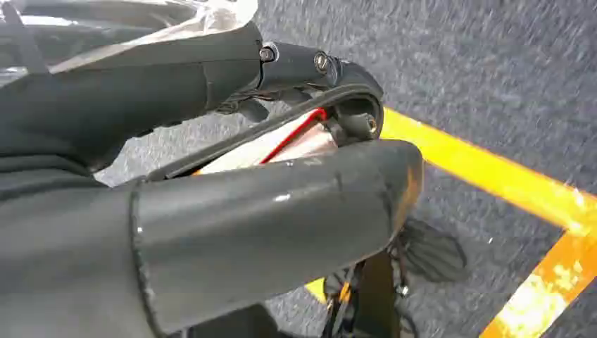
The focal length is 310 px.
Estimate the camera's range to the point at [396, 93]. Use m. 0.554 meters
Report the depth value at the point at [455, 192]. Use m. 0.502 meters
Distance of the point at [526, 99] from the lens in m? 0.433 meters
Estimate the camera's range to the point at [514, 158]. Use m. 0.447 meters
